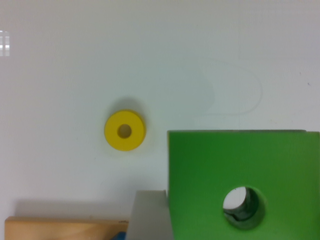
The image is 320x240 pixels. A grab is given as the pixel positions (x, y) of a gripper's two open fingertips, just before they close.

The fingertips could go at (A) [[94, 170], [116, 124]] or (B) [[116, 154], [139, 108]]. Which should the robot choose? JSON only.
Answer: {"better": "B", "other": "finger_hits_object"}

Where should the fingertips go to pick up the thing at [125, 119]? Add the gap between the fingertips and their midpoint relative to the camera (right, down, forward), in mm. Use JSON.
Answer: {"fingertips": [[112, 104], [139, 156]], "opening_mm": 67, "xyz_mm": [-40, 13, 353]}

